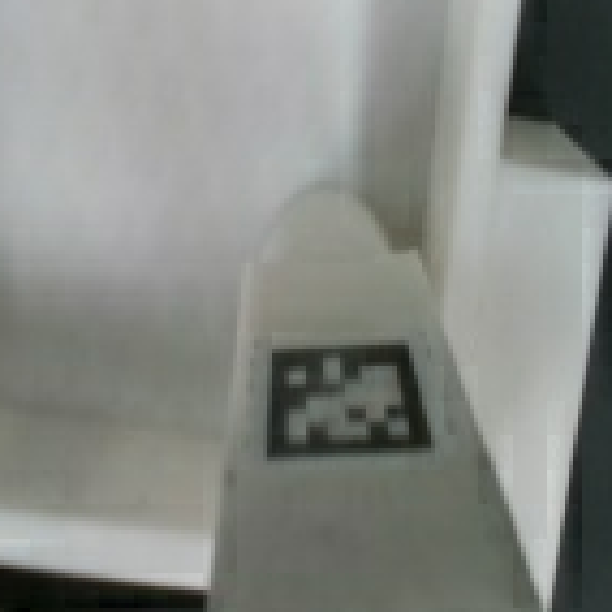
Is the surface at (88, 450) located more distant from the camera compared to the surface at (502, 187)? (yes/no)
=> yes
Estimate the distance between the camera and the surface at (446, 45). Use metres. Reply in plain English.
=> From the look of it, the surface at (446, 45) is 0.138 meters from the camera.
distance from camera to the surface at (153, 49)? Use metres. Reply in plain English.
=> From the look of it, the surface at (153, 49) is 0.139 meters from the camera.
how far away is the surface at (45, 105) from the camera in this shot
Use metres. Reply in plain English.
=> The scene depth at the surface at (45, 105) is 0.141 meters.
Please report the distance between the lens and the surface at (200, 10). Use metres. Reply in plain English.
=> Along the camera's viewing axis, the surface at (200, 10) is 0.137 meters out.
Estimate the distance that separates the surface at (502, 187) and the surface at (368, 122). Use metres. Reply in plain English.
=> Between the surface at (502, 187) and the surface at (368, 122), the distance is 0.033 meters.
